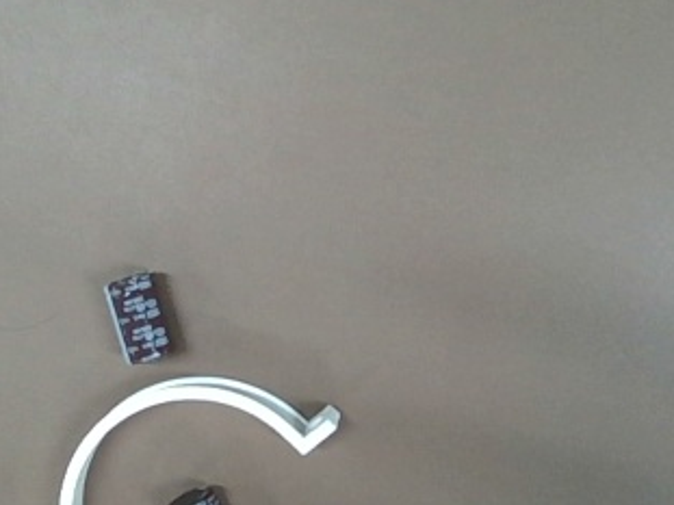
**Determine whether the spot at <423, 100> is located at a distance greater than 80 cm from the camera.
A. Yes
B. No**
B

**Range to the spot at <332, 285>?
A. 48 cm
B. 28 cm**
A

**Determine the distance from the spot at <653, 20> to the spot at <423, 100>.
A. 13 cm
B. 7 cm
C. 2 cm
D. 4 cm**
A

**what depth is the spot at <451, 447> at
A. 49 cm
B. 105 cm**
A

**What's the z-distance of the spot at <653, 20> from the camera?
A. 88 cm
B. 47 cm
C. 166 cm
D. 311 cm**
B

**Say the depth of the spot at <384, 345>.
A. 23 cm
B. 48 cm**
B

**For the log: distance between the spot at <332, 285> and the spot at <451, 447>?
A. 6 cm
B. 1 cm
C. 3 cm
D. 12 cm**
D

